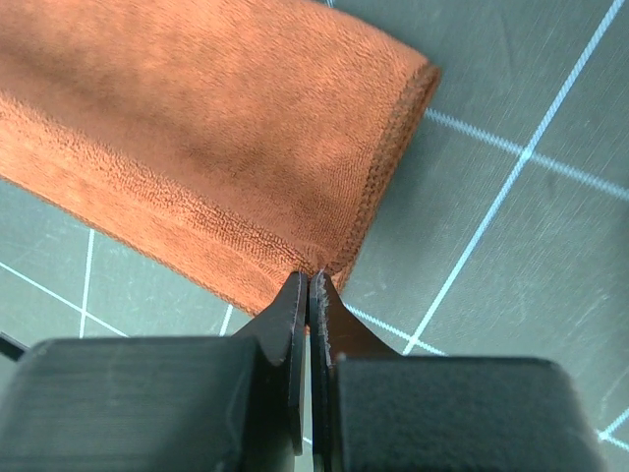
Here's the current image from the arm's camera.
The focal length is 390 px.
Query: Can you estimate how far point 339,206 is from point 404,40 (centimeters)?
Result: 7.7 cm
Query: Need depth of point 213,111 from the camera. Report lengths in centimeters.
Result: 17.7 cm
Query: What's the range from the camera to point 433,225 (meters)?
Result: 0.185 m
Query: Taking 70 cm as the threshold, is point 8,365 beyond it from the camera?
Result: no
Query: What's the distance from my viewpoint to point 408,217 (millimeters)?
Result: 188 mm
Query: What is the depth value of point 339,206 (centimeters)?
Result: 16.3 cm
